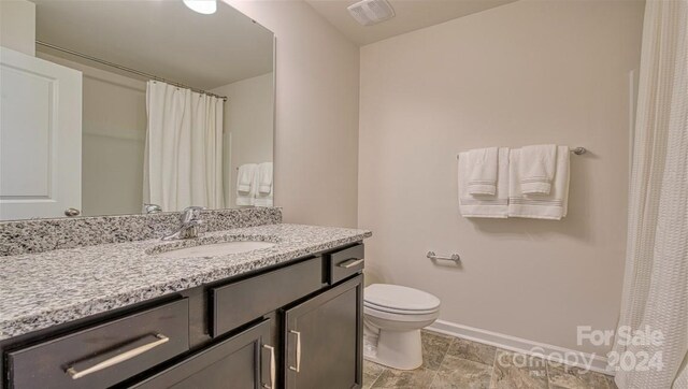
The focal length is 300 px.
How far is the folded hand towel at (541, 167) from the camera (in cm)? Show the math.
Edge pixels: (538, 144), (538, 195)
Actual size ≈ 29.5 cm
Apparent size = 195 - 144 = 51 px
Depth = focal length * actual size / apparent size = 300 * 29.5 / 51 = 173.5 cm
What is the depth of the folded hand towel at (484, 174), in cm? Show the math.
Edge pixels: (483, 148), (481, 196)
Actual size ≈ 30.1 cm
Apparent size = sqrt((483 - 481)^2 + (196 - 148)^2) = 48 px
Depth = focal length * actual size / apparent size = 300 * 30.1 / 48 = 188.1 cm
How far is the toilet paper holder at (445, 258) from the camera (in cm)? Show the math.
Edge pixels: (426, 255), (460, 259)
Actual size ≈ 24.6 cm
Apparent size = sqrt((460 - 426)^2 + (259 - 255)^2) = 34 px
Depth = focal length * actual size / apparent size = 300 * 24.6 / 34 = 217.1 cm
